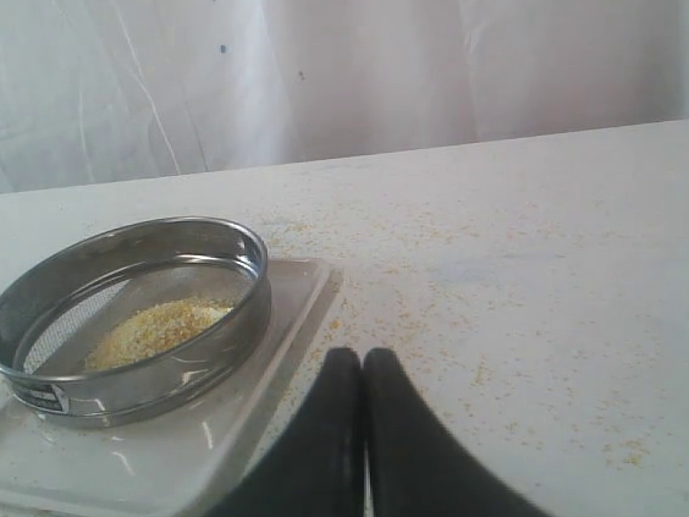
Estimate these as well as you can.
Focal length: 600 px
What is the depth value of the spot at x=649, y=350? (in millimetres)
369

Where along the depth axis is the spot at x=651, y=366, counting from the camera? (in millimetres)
358

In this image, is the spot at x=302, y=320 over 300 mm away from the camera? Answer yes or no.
Yes

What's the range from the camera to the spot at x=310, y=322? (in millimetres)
460

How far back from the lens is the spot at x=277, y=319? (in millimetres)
468

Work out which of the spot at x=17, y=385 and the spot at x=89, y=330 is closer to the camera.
spot at x=17, y=385

